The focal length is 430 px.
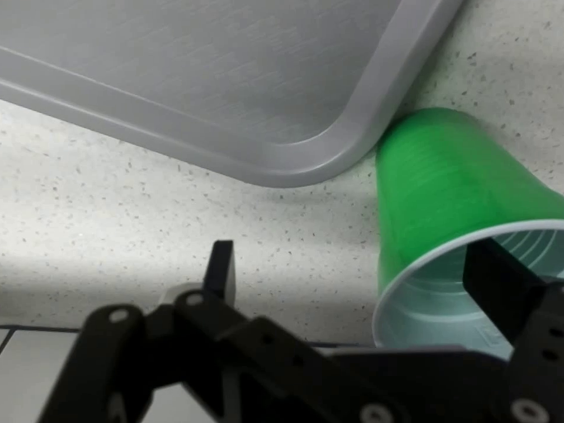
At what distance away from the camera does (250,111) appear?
23.3cm

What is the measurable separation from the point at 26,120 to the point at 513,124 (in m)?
0.27

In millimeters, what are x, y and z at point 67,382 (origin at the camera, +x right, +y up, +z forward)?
(-42, -33, 83)

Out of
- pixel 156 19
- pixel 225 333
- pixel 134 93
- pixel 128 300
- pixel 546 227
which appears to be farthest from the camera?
pixel 128 300

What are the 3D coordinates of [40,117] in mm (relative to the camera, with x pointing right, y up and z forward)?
(-138, 54, 241)

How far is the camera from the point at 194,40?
0.21 m

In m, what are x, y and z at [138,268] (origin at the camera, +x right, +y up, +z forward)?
(-0.105, -0.042, 0.313)

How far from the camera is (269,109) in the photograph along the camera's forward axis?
0.761ft

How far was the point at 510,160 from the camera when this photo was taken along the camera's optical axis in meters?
0.18

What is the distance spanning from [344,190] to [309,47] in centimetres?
9.1

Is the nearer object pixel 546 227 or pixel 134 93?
pixel 546 227

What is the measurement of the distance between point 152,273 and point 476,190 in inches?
9.35

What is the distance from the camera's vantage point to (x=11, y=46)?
213mm

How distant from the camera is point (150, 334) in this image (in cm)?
10.8

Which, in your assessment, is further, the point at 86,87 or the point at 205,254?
the point at 205,254

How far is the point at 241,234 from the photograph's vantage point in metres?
0.29

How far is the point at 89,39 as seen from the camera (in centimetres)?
21.1

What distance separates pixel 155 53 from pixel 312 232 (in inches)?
5.79

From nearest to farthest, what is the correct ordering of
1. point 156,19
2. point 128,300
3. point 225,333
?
point 225,333 < point 156,19 < point 128,300

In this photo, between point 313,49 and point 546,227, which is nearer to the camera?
point 546,227

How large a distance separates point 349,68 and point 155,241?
17.3cm

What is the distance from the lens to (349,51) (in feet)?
0.70

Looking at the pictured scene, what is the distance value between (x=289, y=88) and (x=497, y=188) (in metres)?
0.12
